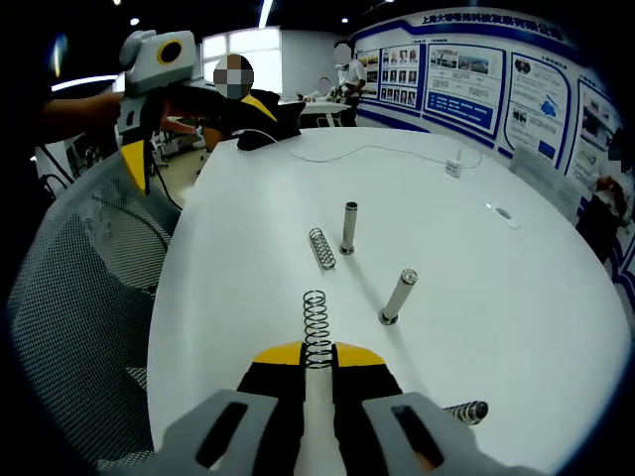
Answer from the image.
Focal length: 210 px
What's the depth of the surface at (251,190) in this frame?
33.6 cm
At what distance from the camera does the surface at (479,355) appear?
13.0 cm
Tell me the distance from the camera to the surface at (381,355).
14.4 cm
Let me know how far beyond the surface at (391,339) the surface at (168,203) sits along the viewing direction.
12.6 cm
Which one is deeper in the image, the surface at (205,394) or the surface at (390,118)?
the surface at (390,118)
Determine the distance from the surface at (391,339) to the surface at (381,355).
1.7 cm
